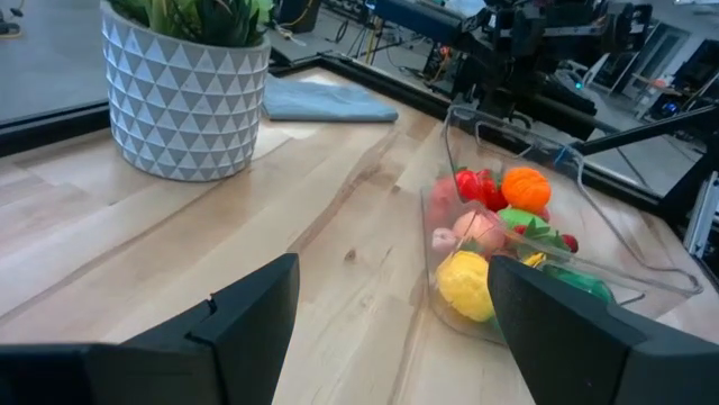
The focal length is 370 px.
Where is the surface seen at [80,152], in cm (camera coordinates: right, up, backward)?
(-22.0, 4.2, -28.0)

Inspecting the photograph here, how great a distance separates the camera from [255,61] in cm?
30.3

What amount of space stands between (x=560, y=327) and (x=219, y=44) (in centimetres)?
31.0

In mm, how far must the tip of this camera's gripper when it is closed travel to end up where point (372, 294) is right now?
149

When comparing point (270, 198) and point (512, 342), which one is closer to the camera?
point (512, 342)

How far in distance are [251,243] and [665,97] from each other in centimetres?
401.8

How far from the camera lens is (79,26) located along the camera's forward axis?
7.343ft

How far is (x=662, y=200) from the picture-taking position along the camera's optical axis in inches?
25.71

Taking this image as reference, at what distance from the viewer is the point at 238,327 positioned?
66 millimetres

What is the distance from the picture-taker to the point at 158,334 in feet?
0.20

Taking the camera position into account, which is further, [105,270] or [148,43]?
[148,43]

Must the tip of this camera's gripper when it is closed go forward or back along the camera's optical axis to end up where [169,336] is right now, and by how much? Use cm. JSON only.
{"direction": "back", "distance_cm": 5.0}

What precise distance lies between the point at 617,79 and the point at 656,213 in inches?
135.36

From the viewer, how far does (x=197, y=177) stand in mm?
296

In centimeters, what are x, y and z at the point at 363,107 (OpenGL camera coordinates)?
(0.1, 13.7, -50.9)

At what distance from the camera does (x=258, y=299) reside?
0.07 metres

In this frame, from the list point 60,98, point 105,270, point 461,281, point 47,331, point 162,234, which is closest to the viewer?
point 47,331

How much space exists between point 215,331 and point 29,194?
26.4 centimetres

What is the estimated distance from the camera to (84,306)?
194 mm

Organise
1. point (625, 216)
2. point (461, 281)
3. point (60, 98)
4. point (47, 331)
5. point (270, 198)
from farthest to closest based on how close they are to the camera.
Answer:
point (60, 98), point (625, 216), point (270, 198), point (461, 281), point (47, 331)

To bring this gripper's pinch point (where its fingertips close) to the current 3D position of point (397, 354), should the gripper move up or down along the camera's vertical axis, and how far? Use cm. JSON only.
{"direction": "down", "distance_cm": 7.2}

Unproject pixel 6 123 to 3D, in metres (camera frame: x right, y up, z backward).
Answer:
(-0.269, 0.062, -0.273)

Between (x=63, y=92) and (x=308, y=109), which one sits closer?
(x=308, y=109)

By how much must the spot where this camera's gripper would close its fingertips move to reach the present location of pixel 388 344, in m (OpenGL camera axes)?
(0.006, -0.067, -0.117)

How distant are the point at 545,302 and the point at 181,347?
0.236ft

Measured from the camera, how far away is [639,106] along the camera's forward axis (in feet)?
10.57
